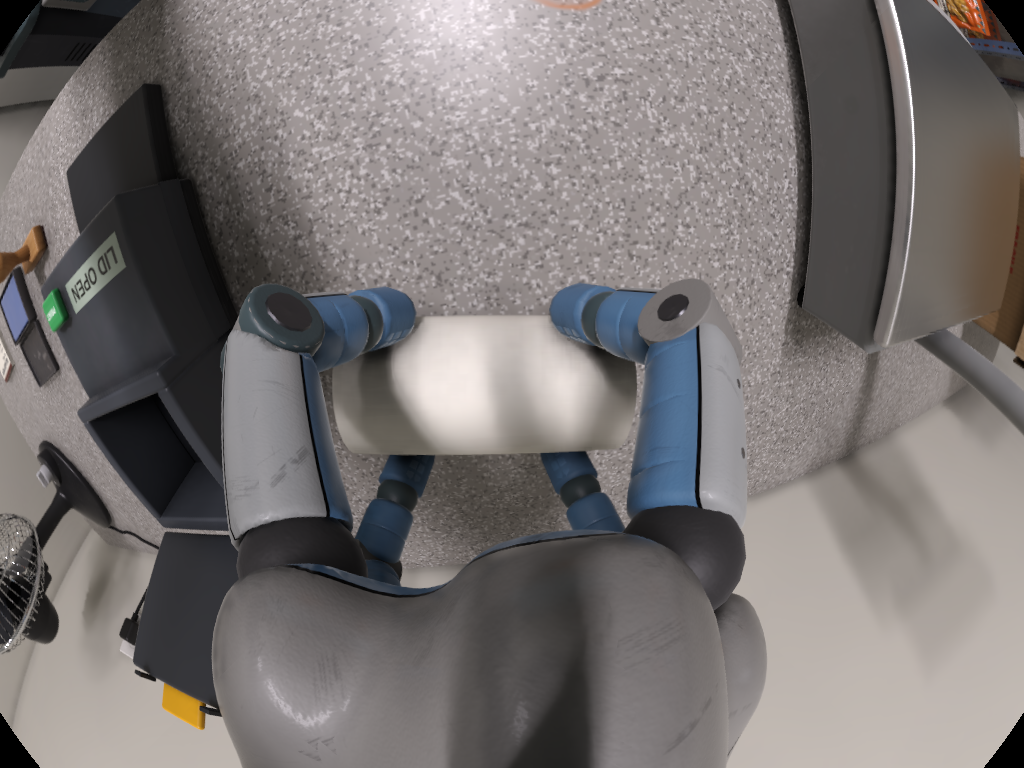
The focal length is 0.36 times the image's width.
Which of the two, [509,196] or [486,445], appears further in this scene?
[509,196]

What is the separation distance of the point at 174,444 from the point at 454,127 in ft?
1.13

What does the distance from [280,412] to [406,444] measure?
85mm

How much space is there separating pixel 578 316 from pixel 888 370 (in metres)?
0.47

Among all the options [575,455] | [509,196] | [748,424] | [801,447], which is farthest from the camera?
[801,447]

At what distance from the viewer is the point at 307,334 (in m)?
0.07

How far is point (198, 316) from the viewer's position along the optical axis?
6.38 inches

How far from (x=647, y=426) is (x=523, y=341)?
7.7 centimetres

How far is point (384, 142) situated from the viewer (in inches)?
6.35

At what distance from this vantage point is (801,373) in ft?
0.88

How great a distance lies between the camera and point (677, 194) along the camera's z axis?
0.612 ft

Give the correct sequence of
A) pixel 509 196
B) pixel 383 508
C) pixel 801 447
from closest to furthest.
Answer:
1. pixel 383 508
2. pixel 509 196
3. pixel 801 447

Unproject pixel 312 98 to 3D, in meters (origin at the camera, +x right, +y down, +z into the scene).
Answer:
(-0.112, -0.160, 0.140)

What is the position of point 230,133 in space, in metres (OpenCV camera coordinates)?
(-0.172, -0.153, 0.139)

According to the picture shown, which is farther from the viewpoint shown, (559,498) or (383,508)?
(559,498)

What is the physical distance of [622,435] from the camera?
0.14 metres

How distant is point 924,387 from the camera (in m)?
0.31

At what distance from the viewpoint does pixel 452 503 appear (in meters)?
0.32

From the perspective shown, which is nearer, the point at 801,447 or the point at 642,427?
the point at 642,427

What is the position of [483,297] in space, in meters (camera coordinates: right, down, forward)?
(-0.017, -0.052, 0.216)

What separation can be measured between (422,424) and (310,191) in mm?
157

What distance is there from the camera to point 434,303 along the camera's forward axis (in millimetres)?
216

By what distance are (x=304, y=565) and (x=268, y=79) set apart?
247 millimetres
